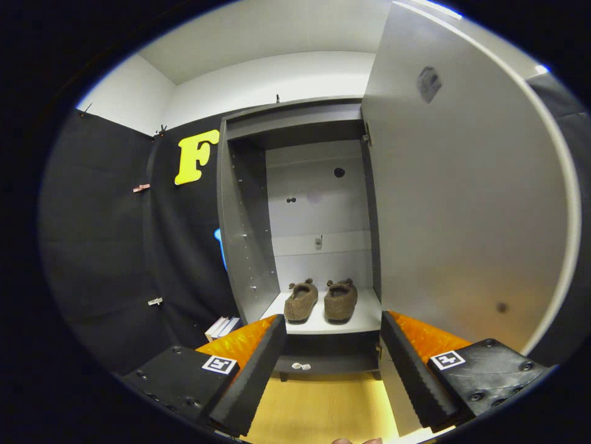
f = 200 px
### How far off is the open grey shoe cabinet at (248, 246) from whoever took this picture? [mm]
537

### whats closer to the camera the pale bottom shelf at (368, 314) or the surface at (202, 221)
pale bottom shelf at (368, 314)

### I need to know: is the surface at (184, 336) nearer the camera than the surface at (261, 119) is?
No.

### Of the two, the surface at (340, 207) and the surface at (363, 119), which is closest to the camera?
surface at (363, 119)

